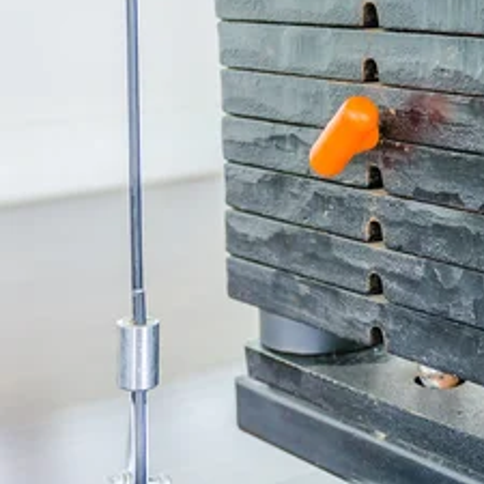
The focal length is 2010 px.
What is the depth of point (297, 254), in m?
1.307
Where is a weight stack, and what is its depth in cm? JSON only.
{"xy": [482, 67], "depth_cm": 113.9}
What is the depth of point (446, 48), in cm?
116.3
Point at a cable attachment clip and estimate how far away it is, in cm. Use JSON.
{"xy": [138, 429], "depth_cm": 116.3}
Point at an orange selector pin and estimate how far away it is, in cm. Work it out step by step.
Pixel: (345, 136)
Opposite edges: (317, 175), (373, 102)
Apparent size = √((373 - 317)² + (175 - 102)²) = 92 px
Actual size ≈ 5.4 cm
Distance from the camera = focal length × actual size / apparent size = 2010 × 5.4 / 92 = 118.0 cm
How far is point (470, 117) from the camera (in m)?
1.152
